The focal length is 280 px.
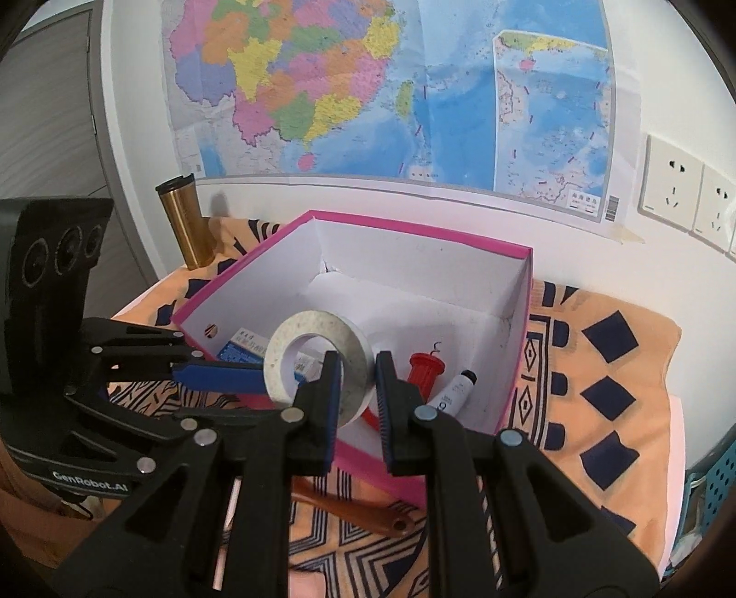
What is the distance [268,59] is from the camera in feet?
1.042

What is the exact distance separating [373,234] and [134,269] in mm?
1440

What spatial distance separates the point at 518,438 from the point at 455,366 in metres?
0.225

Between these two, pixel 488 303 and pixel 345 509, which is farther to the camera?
pixel 488 303

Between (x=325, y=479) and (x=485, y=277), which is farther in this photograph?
(x=485, y=277)

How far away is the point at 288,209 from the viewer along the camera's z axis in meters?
0.483

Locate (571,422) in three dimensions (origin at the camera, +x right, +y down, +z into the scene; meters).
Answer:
(0.213, 0.132, 0.197)

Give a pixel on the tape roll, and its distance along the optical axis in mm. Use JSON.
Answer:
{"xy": [318, 324], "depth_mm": 130}

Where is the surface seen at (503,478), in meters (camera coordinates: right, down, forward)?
(0.037, 0.048, 0.053)

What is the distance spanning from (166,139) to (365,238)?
0.727 meters

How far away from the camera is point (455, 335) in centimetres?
30.7

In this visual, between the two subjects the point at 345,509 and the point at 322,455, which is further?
the point at 345,509

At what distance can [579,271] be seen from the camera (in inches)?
10.04

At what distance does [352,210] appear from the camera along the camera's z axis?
40.5 cm

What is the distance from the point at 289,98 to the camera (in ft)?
1.135

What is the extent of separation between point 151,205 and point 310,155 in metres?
1.017

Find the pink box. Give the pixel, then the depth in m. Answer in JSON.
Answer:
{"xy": [414, 235], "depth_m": 0.315}

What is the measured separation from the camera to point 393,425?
77 millimetres

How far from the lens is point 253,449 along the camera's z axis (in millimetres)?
62
